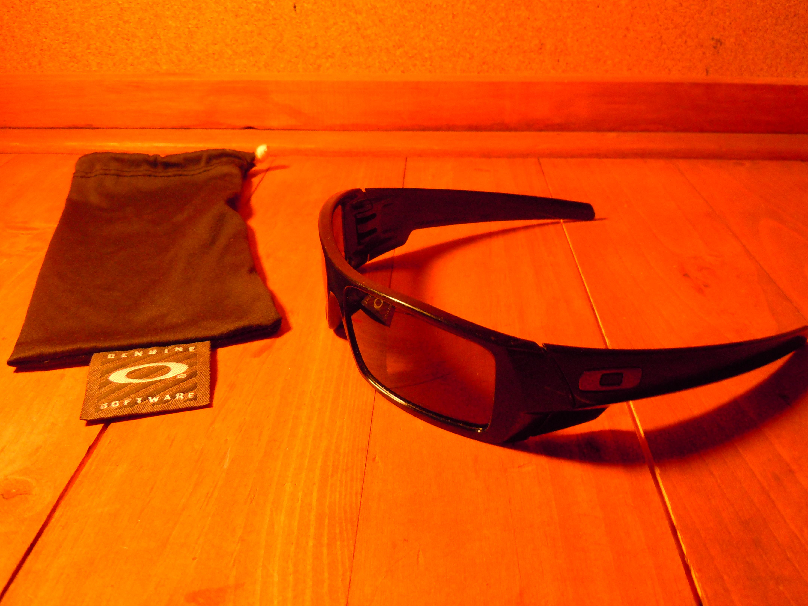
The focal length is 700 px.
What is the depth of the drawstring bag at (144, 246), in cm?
33.0
